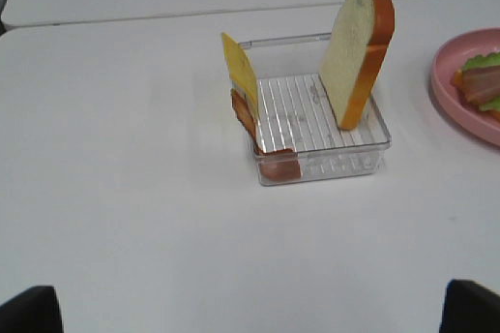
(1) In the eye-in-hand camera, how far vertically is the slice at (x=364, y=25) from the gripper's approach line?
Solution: up 5.7 cm
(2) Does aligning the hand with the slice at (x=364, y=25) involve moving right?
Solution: yes
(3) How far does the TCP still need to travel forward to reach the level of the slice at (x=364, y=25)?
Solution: 38.9 cm
